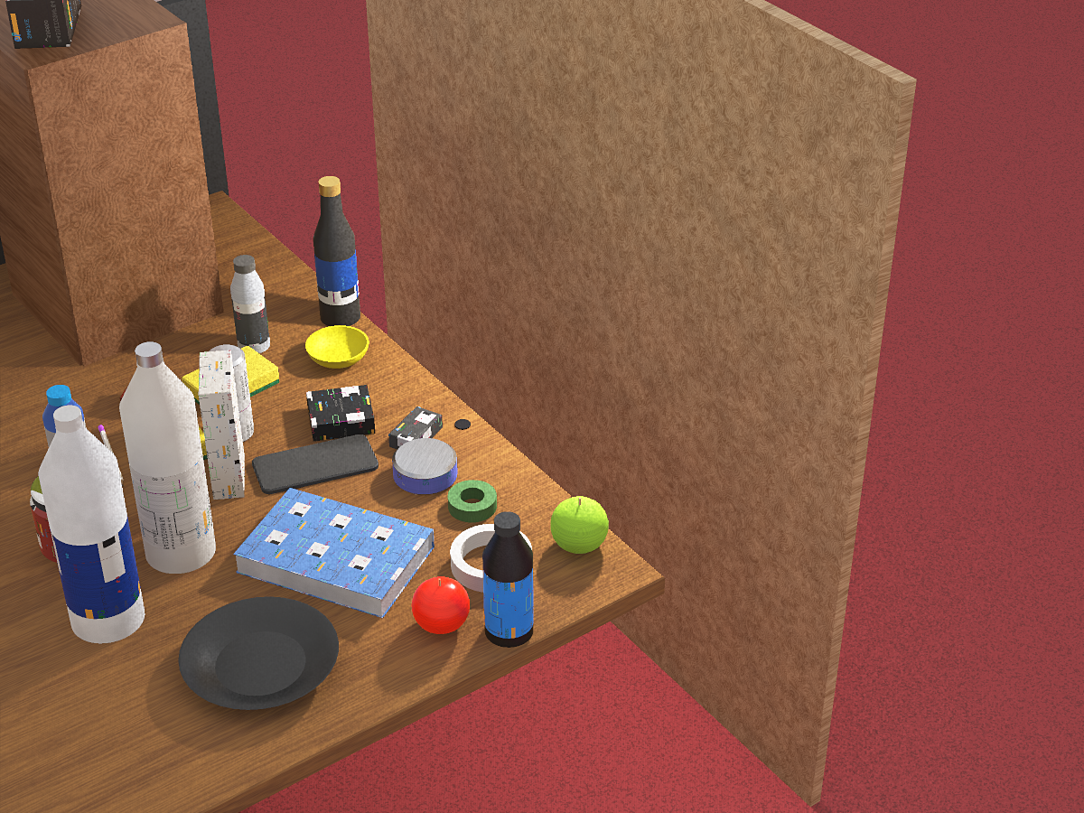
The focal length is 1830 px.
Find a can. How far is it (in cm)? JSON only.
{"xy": [425, 466], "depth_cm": 239.0}
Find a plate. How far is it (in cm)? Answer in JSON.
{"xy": [258, 653], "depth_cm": 216.0}
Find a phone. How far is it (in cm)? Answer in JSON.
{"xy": [314, 463], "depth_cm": 243.7}
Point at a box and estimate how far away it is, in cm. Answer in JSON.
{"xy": [340, 413], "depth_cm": 249.3}
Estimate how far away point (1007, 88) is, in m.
4.661
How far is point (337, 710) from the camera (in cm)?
209.2
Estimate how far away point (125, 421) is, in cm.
215.2
